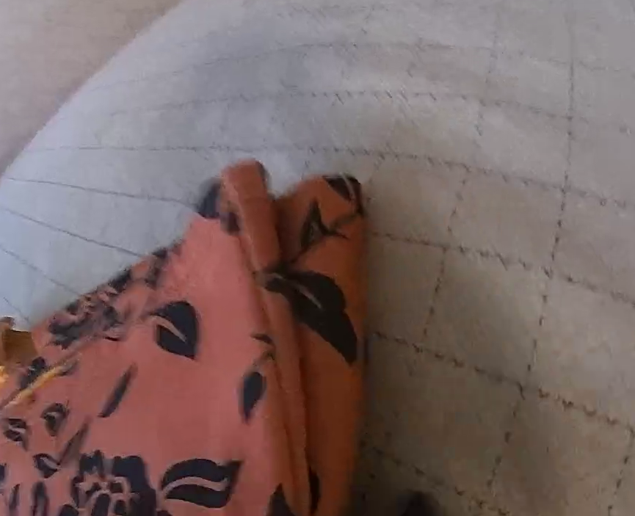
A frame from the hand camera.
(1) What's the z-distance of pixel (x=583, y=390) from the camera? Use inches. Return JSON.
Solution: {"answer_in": 4.2}
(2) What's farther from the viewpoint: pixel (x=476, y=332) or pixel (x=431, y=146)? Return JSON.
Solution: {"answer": "pixel (x=431, y=146)"}
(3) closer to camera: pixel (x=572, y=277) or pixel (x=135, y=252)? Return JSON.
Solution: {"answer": "pixel (x=572, y=277)"}
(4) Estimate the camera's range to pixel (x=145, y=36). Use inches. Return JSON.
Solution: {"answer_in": 15.9}
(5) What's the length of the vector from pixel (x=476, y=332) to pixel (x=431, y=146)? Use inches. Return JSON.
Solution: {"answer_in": 2.9}
